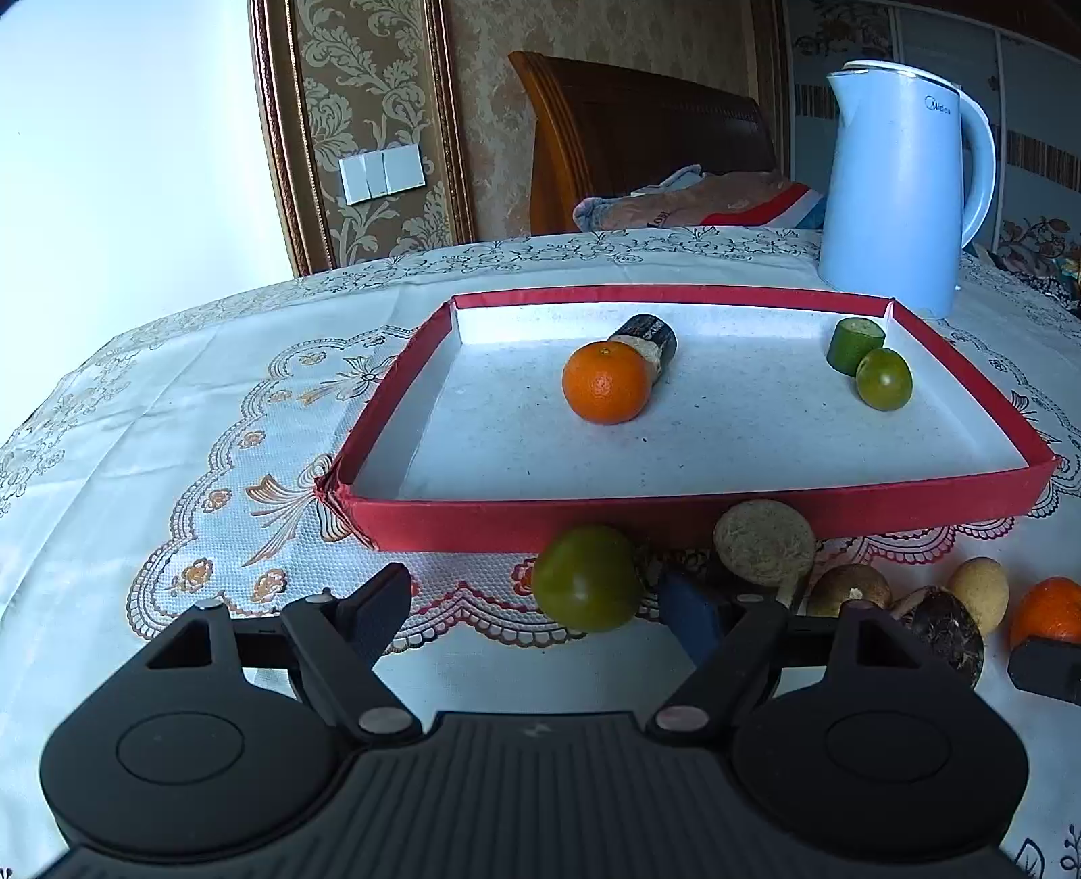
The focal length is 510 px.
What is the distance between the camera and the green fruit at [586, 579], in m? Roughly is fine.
0.14 m.

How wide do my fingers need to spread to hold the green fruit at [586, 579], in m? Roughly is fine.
0.03 m.

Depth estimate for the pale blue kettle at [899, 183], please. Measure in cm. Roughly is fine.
30 cm.

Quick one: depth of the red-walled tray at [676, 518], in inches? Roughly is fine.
6 in.

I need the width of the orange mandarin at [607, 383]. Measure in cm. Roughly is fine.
4 cm.

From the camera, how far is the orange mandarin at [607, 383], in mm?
228 mm.

